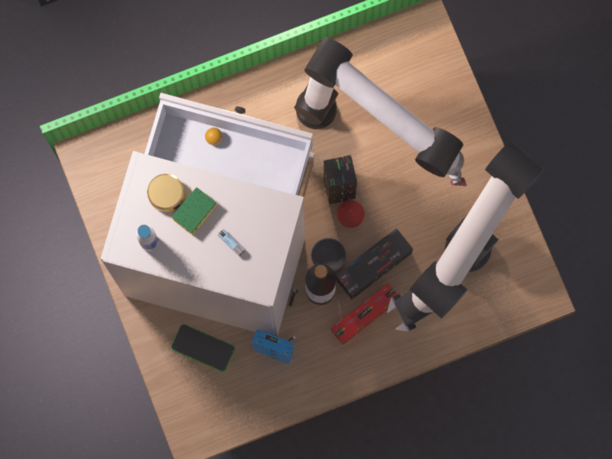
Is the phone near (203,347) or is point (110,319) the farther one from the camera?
Point (110,319).
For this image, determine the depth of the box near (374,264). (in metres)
4.83 metres.
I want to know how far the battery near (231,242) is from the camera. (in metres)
4.36 metres.
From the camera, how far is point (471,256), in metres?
4.27 metres.
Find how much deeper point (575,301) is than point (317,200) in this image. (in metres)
0.80 metres.
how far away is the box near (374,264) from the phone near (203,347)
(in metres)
0.49 metres.
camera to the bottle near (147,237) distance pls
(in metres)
4.26 metres.
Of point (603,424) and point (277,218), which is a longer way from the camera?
Point (603,424).
